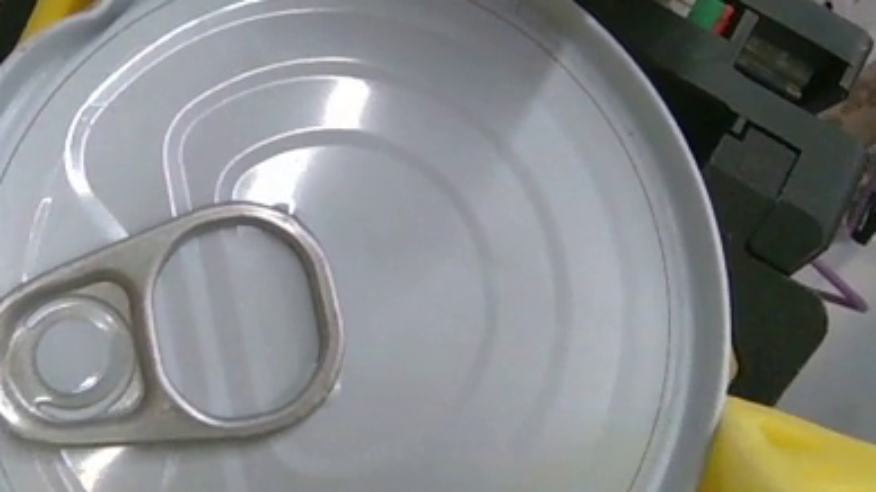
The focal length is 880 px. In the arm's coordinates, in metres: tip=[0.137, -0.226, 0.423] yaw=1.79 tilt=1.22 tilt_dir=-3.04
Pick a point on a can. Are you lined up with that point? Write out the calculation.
Can: at (323, 294)
Where the gripper would land, going straight down: (340, 449)
Error right in the picture ≈ -0.008 m
Error up in the picture ≈ 0.006 m
Picture right, in the arm's axes = (cos(yaw), sin(yaw)) = (cos(1.79), sin(1.79)) = (-0.217, 0.976)
Picture up, in the arm's axes = (-sin(yaw), cos(yaw)) = (-0.976, -0.217)
Move = error right · picture right + error up · picture up = -0.008 · (-0.217, 0.976) + 0.006 · (-0.976, -0.217) = (-0.004, -0.009) m
Target = tip + move = (0.137, -0.226) + (-0.004, -0.009) = (0.133, -0.235) m
Distance to move = √((-0.004)² + (-0.009)²) = 0.010 m
Lined up (within 0.02 m)? 0.010 < 0.02, so yes
